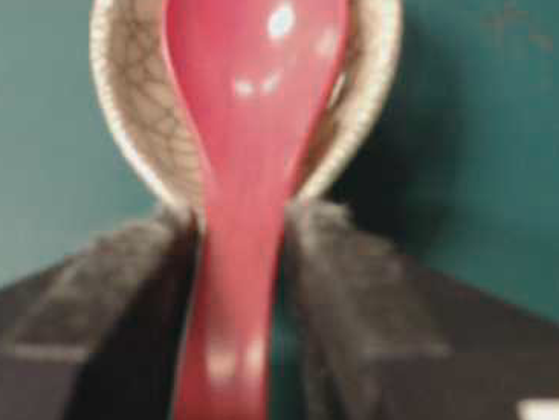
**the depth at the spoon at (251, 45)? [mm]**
192 millimetres

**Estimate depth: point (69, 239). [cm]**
18.8 centimetres

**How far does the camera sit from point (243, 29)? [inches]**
7.6 inches

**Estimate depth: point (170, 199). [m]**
0.177 metres

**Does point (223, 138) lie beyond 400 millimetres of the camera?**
no

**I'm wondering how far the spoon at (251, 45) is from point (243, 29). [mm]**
4 millimetres

